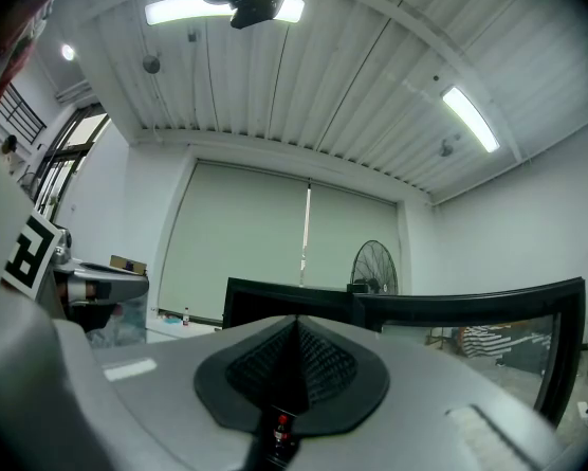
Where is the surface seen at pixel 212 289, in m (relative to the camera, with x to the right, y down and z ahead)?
(-0.971, 0.634, 1.713)

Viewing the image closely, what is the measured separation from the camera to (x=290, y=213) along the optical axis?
214.2 cm

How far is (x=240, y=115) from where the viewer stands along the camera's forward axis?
1675 millimetres

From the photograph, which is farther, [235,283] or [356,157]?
[356,157]

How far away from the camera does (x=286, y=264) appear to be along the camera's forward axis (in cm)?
197.4

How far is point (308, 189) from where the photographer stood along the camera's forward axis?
2293mm

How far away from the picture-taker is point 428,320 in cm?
14.4

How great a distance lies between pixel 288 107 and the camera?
153.8 centimetres

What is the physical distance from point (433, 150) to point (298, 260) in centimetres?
244.9

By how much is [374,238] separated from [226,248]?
7.029 ft

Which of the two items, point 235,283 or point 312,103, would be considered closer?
point 235,283

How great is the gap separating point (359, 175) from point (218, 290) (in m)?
2.511

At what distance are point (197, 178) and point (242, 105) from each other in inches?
44.98

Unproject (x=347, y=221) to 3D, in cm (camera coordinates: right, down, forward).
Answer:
(79.4, -20.7, 229.1)

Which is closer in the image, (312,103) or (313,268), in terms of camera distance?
(312,103)

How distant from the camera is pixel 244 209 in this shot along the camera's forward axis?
2025mm

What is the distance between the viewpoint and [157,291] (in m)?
1.483

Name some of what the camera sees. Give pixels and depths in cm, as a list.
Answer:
- fridge (274, 294): 35.1 cm
